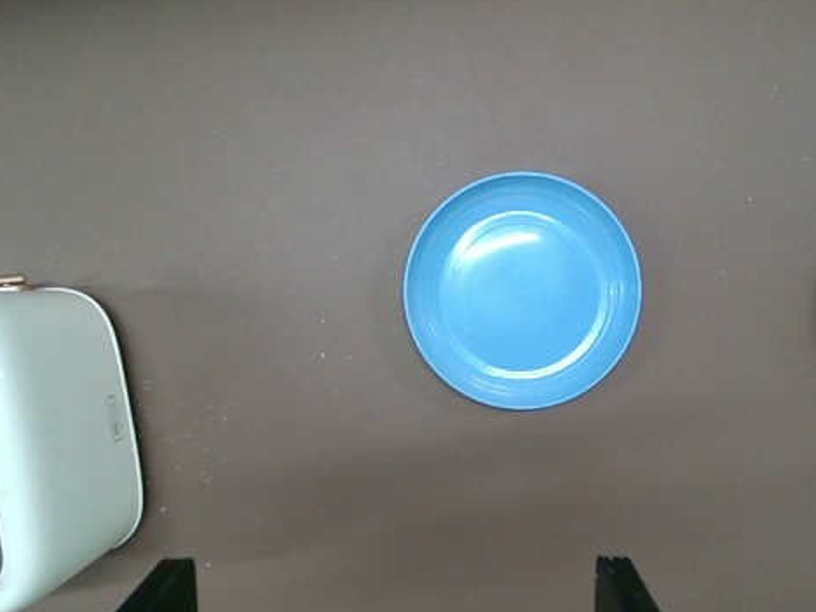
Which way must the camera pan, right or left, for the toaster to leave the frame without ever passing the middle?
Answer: right
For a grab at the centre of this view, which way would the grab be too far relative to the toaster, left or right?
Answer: right
